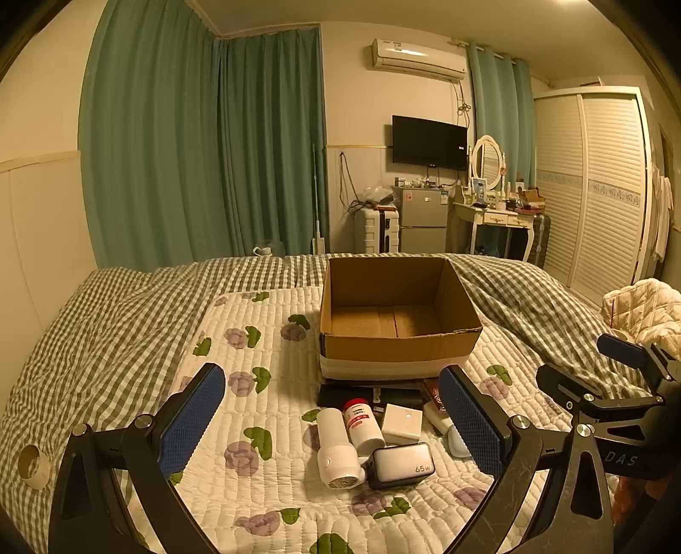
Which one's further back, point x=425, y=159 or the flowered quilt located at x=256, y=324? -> Point x=425, y=159.
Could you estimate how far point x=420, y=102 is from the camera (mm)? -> 1804 millimetres.
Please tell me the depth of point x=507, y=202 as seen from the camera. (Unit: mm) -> 1901 millimetres.
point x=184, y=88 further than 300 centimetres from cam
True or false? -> False.
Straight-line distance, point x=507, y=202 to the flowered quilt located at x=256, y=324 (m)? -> 2.435 metres.
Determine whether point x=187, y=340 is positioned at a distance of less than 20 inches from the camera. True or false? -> True.
